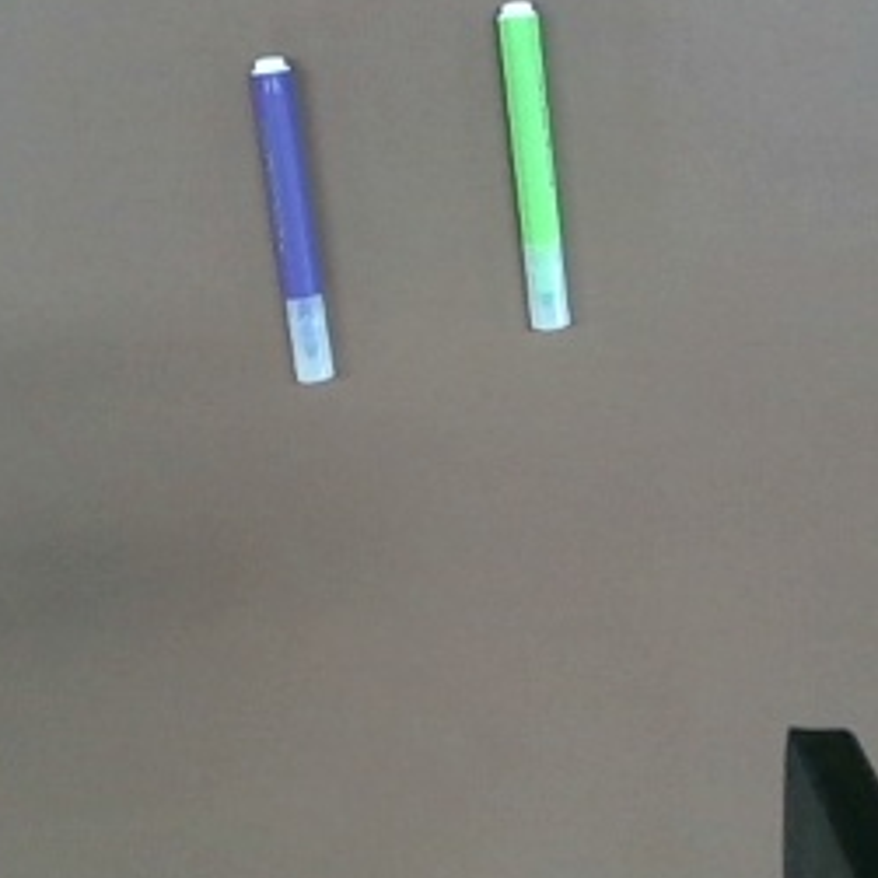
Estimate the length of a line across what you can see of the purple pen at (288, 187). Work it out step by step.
Actual span ≈ 13.5 cm
Opposite edges: (270, 56), (315, 382)
Apparent span = sqrt((315 - 270)^2 + (382 - 56)^2) = 329 px
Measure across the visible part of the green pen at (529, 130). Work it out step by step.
Actual span ≈ 13.5 cm
Opposite edges: (516, 0), (550, 331)
Apparent span = sqrt((550 - 516)^2 + (331 - 0)^2) = 333 px
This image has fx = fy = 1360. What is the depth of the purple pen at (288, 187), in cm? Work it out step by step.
Distance = focal length * actual span / apparent span = 1360 * 13.5 / 329 = 55.8 cm
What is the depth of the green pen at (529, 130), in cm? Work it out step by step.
Distance = focal length * actual span / apparent span = 1360 * 13.5 / 333 = 55.1 cm
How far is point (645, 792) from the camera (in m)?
0.593
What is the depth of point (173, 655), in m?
0.581
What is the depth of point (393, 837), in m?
0.595
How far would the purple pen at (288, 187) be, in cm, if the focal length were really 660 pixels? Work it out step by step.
Distance = focal length * actual span / apparent span = 660 * 13.5 / 329 = 27.1 cm
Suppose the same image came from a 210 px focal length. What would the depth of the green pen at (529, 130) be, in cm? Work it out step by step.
Distance = focal length * actual span / apparent span = 210 * 13.5 / 333 = 8.5 cm
